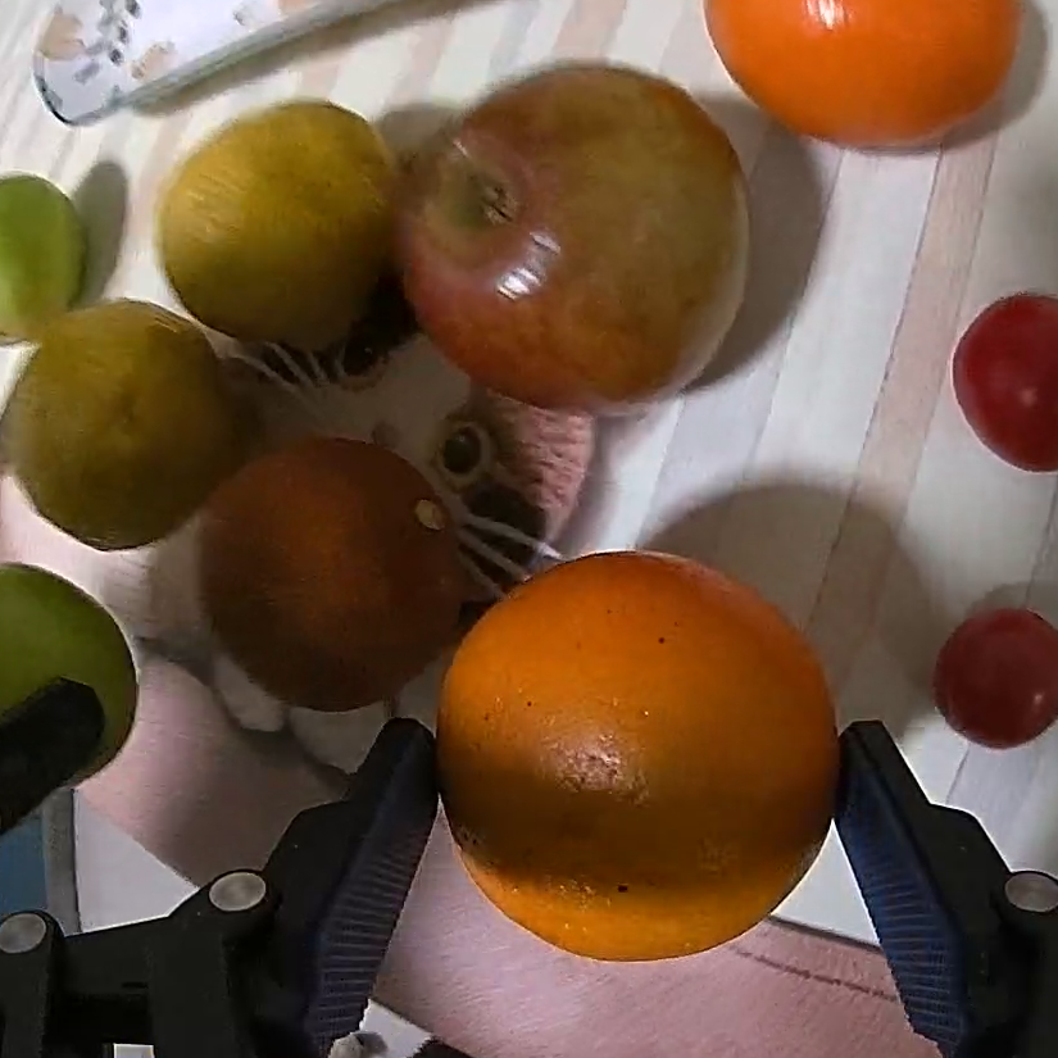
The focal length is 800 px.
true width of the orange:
0.055 m
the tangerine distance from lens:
0.109 m
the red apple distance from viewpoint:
0.106 m
